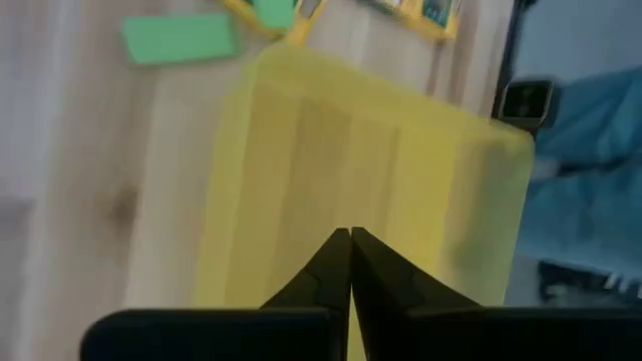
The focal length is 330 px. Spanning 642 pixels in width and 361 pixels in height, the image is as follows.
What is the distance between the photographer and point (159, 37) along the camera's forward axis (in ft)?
0.534

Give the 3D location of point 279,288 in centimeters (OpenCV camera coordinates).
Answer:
(-3.1, 7.5, 23.4)

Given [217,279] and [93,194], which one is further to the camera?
[217,279]

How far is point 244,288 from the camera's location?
0.219 metres

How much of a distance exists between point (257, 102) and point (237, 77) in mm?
19

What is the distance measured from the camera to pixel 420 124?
29.1 centimetres

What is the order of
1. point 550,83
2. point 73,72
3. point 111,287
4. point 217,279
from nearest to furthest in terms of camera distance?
point 73,72 < point 111,287 < point 217,279 < point 550,83

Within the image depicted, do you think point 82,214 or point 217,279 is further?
point 217,279

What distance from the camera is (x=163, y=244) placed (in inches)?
7.35

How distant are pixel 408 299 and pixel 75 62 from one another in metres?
0.181

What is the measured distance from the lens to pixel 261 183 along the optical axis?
0.215 metres

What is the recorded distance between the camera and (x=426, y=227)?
0.317 metres

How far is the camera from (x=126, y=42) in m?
0.159

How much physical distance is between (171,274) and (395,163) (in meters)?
0.191

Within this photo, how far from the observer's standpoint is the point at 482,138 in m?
0.333

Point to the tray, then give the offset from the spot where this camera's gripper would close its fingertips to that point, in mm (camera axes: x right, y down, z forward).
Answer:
(381, 171), offset (39, -29, 164)

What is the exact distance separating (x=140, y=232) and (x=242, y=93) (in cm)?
9.9

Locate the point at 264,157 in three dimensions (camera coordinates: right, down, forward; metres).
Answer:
(-0.039, -0.017, 0.213)
